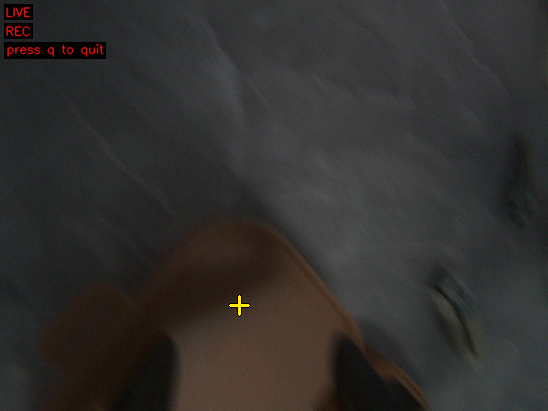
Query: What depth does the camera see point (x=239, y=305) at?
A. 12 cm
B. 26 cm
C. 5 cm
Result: A. 12 cm
